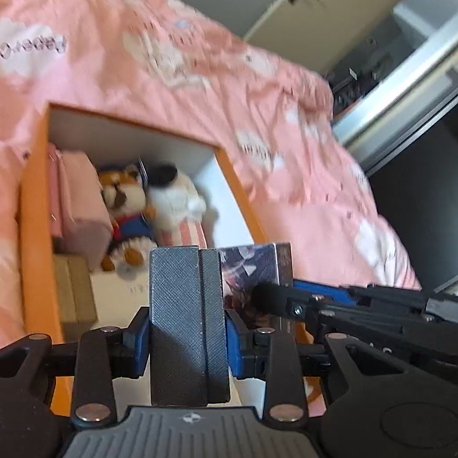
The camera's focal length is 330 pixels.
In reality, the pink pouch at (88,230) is 3.8 cm wide.
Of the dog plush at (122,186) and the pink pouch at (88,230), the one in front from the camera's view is the pink pouch.
